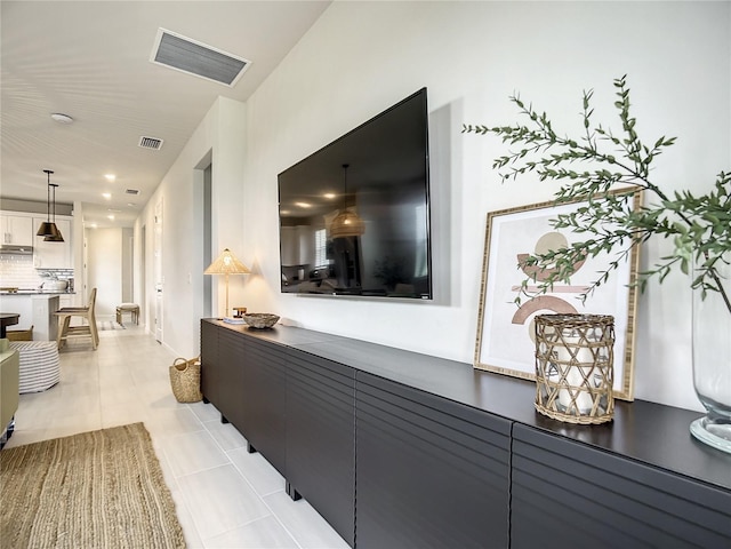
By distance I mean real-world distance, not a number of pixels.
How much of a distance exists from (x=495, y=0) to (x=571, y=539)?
5.50 feet

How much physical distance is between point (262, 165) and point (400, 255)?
2.22 m

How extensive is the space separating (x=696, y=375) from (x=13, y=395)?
11.5ft

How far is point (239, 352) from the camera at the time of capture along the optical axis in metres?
2.42

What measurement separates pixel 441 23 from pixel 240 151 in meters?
2.64

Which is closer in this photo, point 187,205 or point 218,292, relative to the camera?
point 218,292

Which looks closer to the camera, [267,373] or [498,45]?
[498,45]

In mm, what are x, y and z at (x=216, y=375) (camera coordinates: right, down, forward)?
(-1137, 771, 2891)

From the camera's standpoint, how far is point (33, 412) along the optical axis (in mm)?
3059

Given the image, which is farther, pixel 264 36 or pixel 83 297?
pixel 83 297

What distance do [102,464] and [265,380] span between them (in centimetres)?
112

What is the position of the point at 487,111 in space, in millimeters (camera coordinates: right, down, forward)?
(460, -616, 1434)

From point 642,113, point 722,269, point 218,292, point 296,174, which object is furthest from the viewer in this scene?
point 218,292

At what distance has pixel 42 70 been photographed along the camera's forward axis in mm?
3096

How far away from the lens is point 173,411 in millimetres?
3113

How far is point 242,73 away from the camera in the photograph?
322 cm

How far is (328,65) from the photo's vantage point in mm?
2432

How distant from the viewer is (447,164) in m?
1.58

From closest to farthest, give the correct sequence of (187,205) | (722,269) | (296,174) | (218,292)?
(722,269), (296,174), (218,292), (187,205)

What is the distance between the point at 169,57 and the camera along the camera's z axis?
296cm

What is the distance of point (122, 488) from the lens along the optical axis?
1935 millimetres

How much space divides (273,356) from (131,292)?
11647 mm

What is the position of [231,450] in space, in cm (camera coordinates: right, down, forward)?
(-85, 111, 240)
